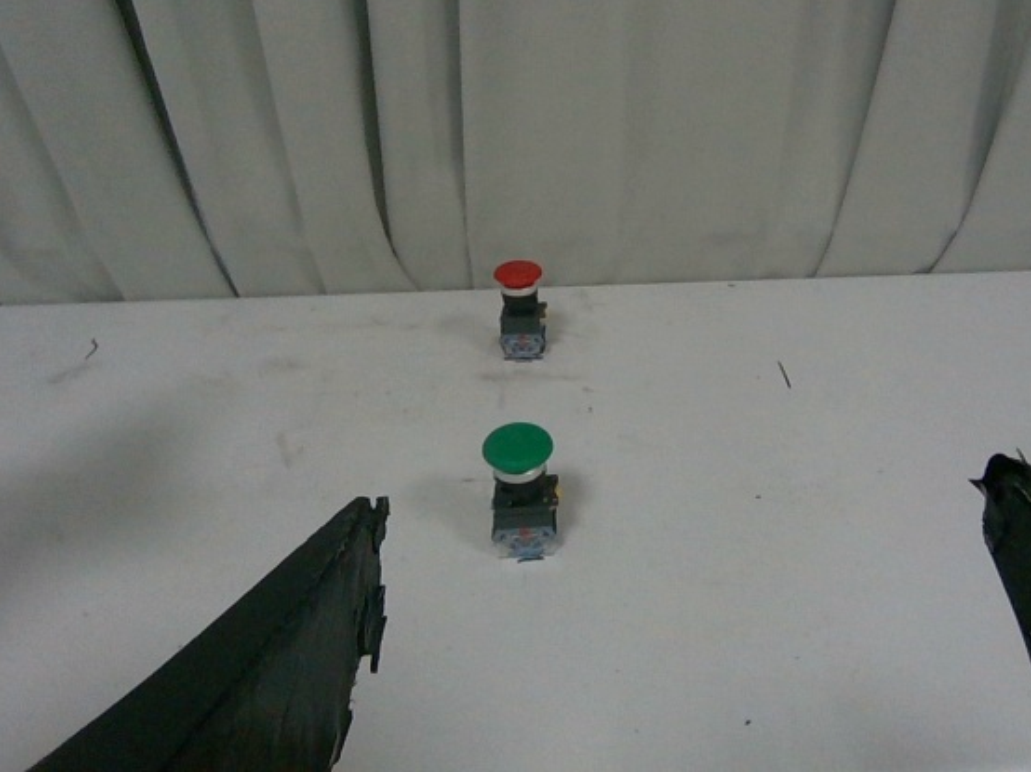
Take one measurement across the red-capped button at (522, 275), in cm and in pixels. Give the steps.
True span ≈ 3.6 cm
Edges: (494, 275), (540, 275)
Apparent span = 540 − 494 = 46 px
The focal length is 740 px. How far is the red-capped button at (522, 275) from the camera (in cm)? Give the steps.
Distance = focal length × true span / apparent span = 740 × 3.6 / 46 = 57.9 cm
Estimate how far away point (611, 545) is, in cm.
43.9
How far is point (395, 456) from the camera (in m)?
0.51
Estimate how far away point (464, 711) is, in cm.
35.3
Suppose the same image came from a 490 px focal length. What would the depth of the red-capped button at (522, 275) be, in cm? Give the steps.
Distance = focal length × true span / apparent span = 490 × 3.6 / 46 = 38.3 cm
